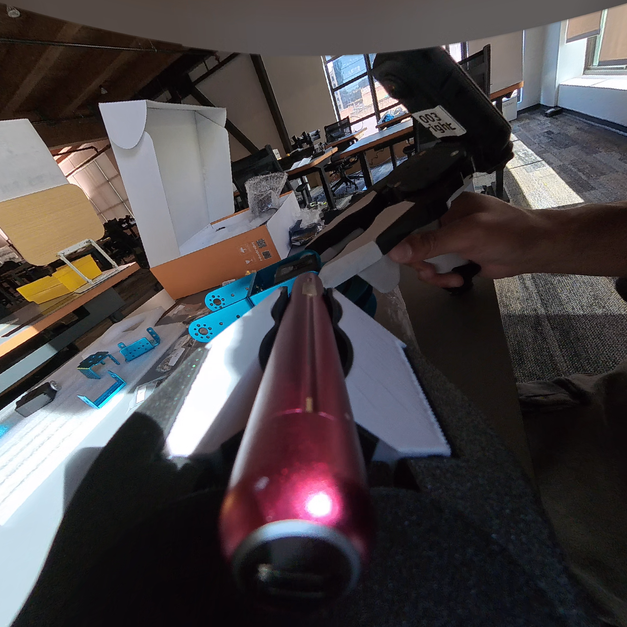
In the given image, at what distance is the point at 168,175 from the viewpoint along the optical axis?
24.25 inches

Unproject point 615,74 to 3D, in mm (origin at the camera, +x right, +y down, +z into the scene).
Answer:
(3163, -2496, 2943)

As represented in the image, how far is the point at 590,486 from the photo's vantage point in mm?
264

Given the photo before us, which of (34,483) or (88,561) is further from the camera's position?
(34,483)

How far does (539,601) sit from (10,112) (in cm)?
760.7

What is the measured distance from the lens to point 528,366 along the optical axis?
3.389 feet

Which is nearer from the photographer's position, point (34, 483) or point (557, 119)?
point (34, 483)

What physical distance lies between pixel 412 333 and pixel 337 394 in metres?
0.229

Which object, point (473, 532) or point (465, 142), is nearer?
point (473, 532)

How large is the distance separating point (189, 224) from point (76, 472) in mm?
611

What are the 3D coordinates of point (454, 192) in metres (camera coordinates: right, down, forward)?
(0.099, -0.085, 0.196)

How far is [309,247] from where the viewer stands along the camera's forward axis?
0.879 ft

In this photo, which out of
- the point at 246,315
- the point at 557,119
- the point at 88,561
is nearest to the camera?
the point at 88,561

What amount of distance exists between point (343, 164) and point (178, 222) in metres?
4.125

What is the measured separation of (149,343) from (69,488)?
217mm

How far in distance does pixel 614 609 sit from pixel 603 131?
159.04 inches

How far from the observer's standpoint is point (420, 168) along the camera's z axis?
224 mm

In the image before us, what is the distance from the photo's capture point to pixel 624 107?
7.972 feet

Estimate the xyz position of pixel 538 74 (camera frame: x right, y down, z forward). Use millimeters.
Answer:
(3483, -3683, 4333)

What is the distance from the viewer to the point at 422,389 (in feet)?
0.258

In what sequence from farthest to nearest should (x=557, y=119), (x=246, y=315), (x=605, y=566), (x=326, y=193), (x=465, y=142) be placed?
(x=557, y=119), (x=326, y=193), (x=605, y=566), (x=465, y=142), (x=246, y=315)

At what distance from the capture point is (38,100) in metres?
4.954

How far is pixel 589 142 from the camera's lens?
8.494 feet
